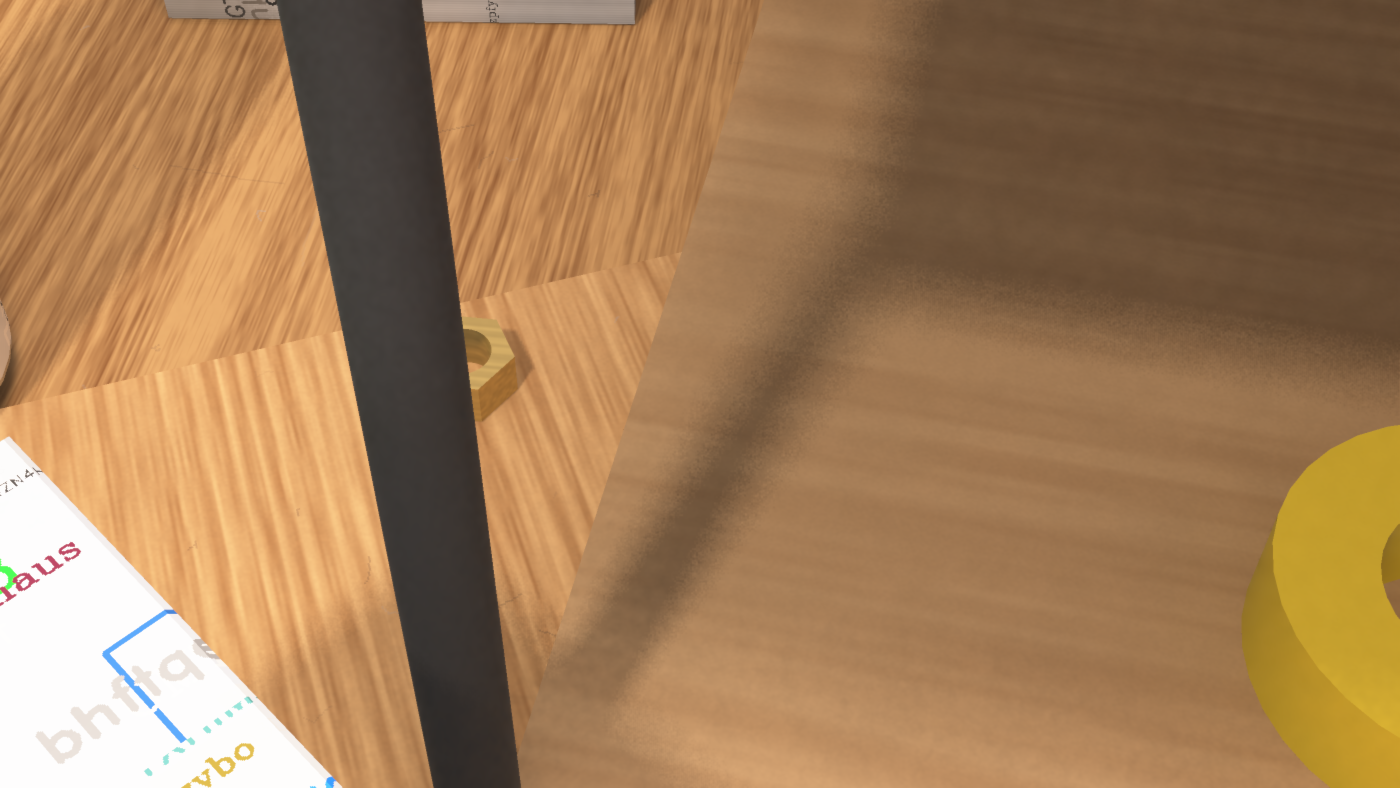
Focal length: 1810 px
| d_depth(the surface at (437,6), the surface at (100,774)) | 8.9 inches |
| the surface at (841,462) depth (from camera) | 11.6 inches |
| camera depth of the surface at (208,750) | 6.0 inches |
